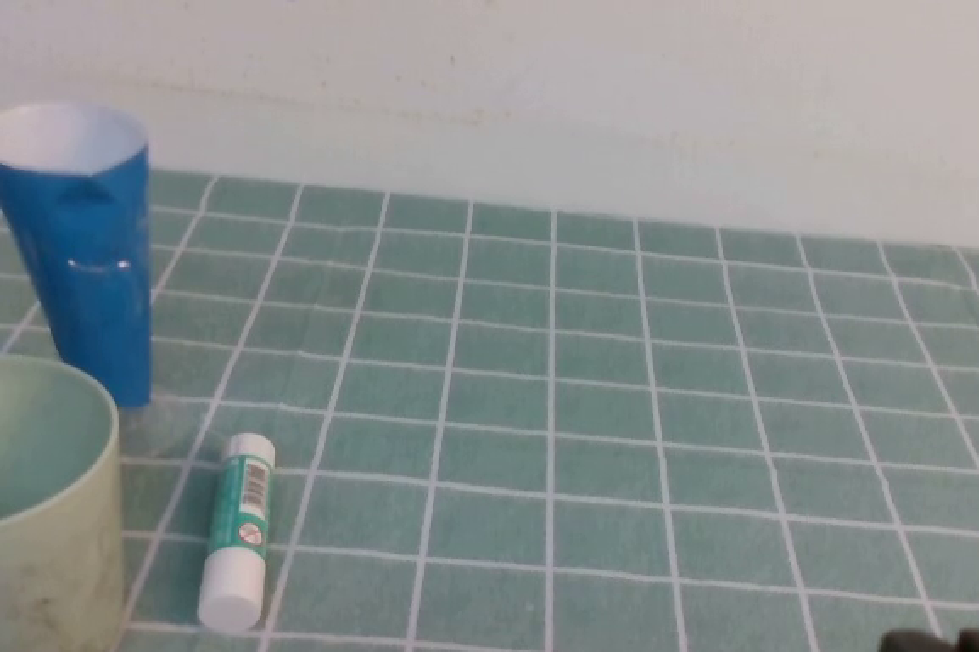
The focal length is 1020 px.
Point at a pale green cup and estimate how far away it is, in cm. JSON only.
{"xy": [61, 569], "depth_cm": 27.7}
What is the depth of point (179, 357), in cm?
44.6
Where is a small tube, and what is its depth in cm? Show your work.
Location: (231, 590)
Endpoints: (211, 530), (267, 536)
Size in the image = √((267 - 211)² + (536 - 530)²) = 56 px
Actual size ≈ 1.8 cm
Depth = focal length · actual size / size in the image = 1020 · 1.8 / 56 = 32.8 cm
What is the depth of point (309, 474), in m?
0.399
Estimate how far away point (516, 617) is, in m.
0.358
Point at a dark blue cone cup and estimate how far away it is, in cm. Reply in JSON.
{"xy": [73, 157], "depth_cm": 35.0}
